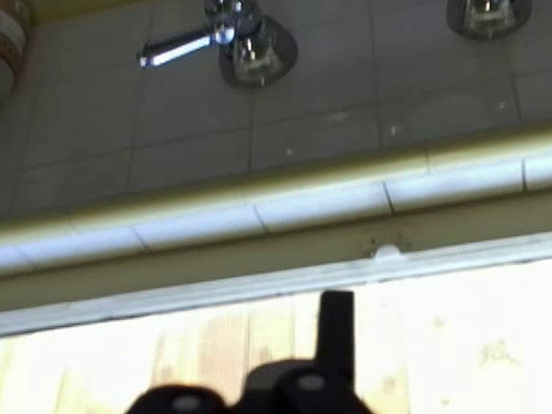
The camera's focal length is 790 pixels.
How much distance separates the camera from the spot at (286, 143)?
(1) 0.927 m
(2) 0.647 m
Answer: 2
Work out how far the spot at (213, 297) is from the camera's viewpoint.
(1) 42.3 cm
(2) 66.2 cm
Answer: 2
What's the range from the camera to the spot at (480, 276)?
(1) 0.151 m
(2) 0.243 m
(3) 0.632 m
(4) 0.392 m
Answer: 3
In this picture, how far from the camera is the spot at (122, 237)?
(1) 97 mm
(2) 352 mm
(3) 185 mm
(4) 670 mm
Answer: 4
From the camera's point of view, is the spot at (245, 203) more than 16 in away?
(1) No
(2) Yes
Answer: 2
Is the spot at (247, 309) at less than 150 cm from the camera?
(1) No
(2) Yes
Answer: 2
